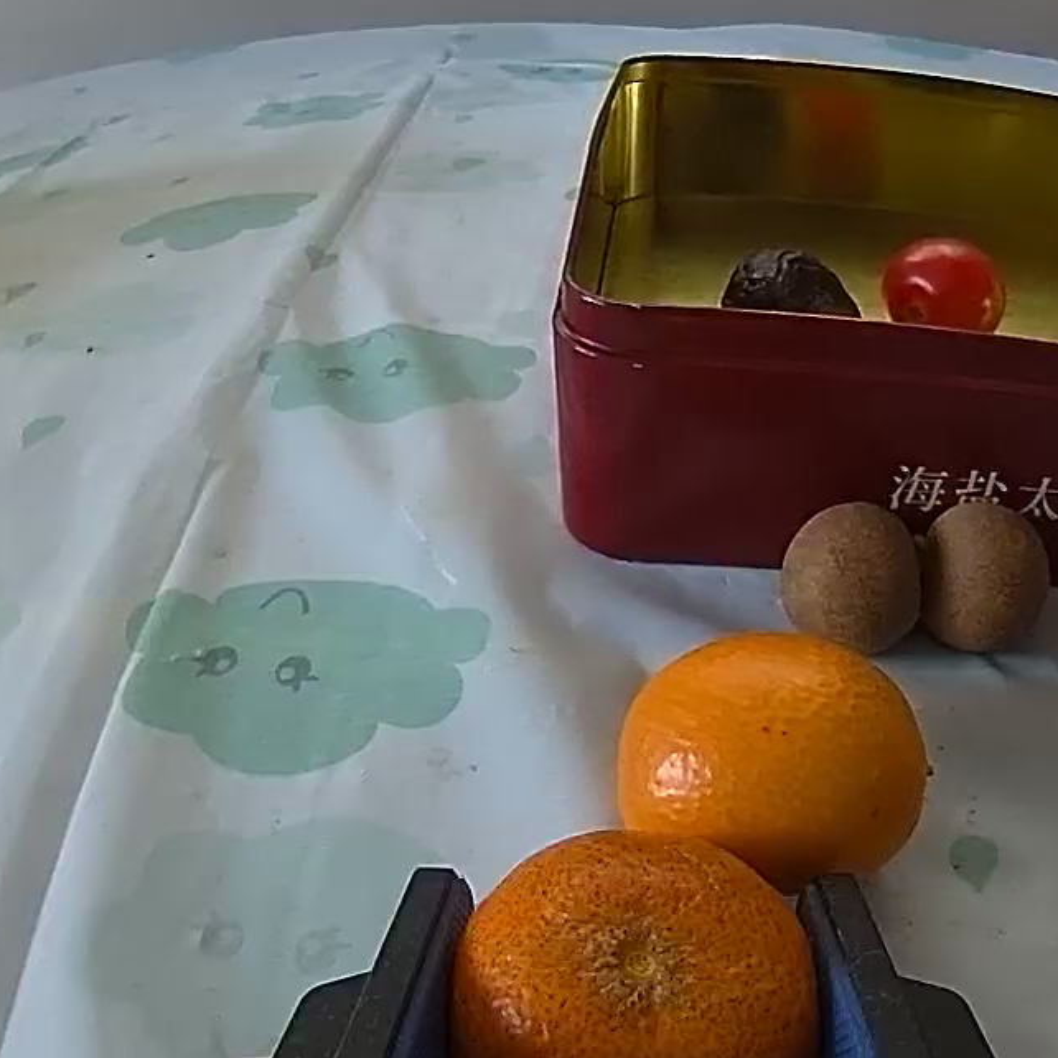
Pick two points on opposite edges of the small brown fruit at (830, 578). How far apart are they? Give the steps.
Real size ~ 2.3 cm
Edge pixels: (780, 578), (920, 578)
Apparent size = 920 - 780 = 140 px
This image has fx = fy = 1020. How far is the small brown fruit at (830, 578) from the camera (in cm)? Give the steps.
Distance = focal length * real size / apparent size = 1020 * 2.3 / 140 = 16.8 cm
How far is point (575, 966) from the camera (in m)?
0.10
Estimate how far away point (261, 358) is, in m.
0.24
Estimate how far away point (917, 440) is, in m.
0.16
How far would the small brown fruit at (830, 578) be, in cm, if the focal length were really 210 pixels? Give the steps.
Distance = focal length * real size / apparent size = 210 * 2.3 / 140 = 3.4 cm
